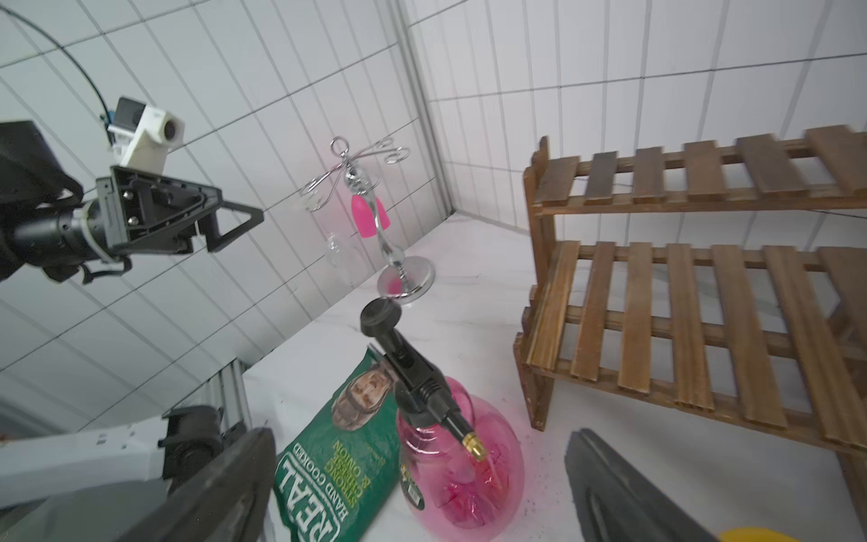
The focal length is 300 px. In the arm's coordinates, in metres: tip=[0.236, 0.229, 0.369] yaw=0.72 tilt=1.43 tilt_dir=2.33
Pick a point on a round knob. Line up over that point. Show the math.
Round knob: at (380, 315)
Spot straight below the gripper: below the picture
Offset right in the picture ≈ -0.047 m
Offset up in the picture ≈ 0.120 m
Picture right, in the arm's axes = (cos(yaw), sin(yaw)) = (cos(0.72), sin(0.72)) = (0.752, 0.659)
Picture up, in the arm's axes = (-sin(yaw), cos(yaw)) = (-0.659, 0.752)
Move = offset right × picture right + offset up × picture up = -0.047 × (0.752, 0.659) + 0.120 × (-0.659, 0.752) = (-0.114, 0.059) m
Target = tip + move = (0.236, 0.229) + (-0.114, 0.059) = (0.122, 0.288) m
Distance to move = √((-0.114)² + 0.059²) = 0.128 m
Lined up already (within 0.02 m)? 0.128 ≥ 0.02, so no
